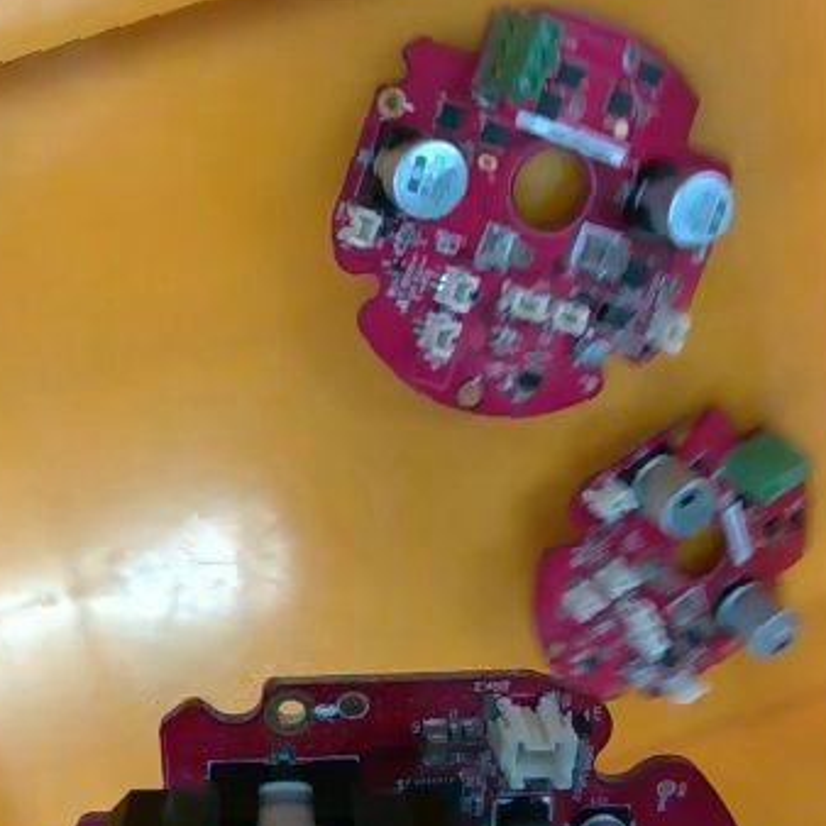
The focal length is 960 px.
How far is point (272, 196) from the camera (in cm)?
21.3
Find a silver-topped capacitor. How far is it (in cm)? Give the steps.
Position in the image: (756, 617)
Edges: (727, 591), (790, 649)
Size in the image = √((790 − 727)² + (649 − 591)²) = 86 px
True size ≈ 2.4 cm
Distance from the camera = focal length × true size ÷ size in the image = 960 × 2.4 ÷ 86 = 26.8 cm
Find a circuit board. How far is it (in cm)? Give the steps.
Position in the image: (475, 306)
Edges: (464, 408), (599, 23)
Size in the image = √((599 − 464)² + (408 − 23)²) = 408 px
True size ≈ 9.0 cm
Distance from the camera = focal length × true size ÷ size in the image = 960 × 9.0 ÷ 408 = 21.2 cm
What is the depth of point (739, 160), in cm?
22.8
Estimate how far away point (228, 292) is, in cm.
22.1
